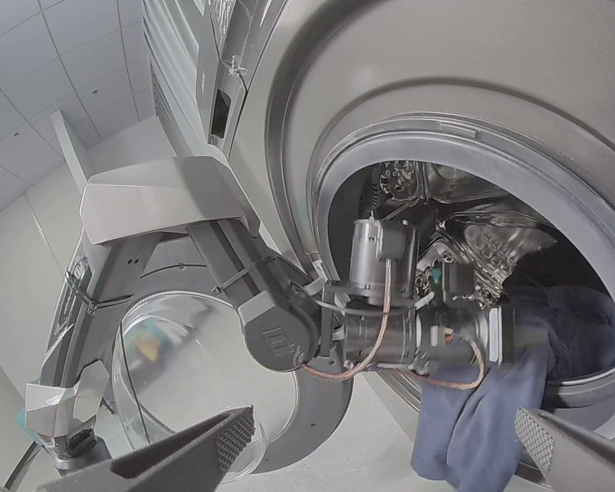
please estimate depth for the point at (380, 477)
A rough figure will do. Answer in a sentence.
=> The camera is 53 centimetres from the point at (380, 477).
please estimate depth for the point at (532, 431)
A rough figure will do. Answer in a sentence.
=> The camera is 6 centimetres from the point at (532, 431).
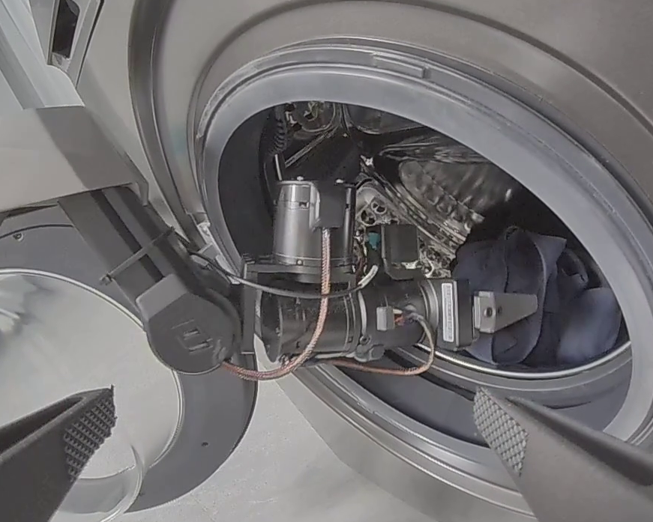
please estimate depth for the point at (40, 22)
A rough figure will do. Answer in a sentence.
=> The camera is 26 centimetres from the point at (40, 22).
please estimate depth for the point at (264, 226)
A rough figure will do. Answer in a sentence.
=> The camera is 35 centimetres from the point at (264, 226).
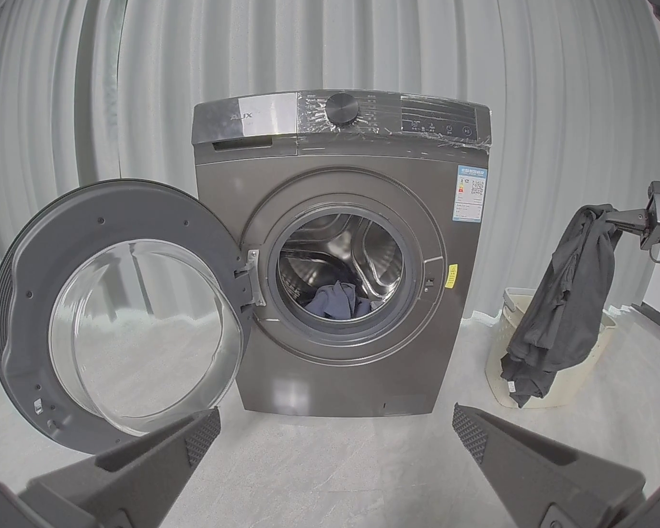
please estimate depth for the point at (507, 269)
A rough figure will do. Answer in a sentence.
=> The camera is 110 centimetres from the point at (507, 269).
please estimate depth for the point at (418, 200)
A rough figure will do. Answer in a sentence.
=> The camera is 47 centimetres from the point at (418, 200).
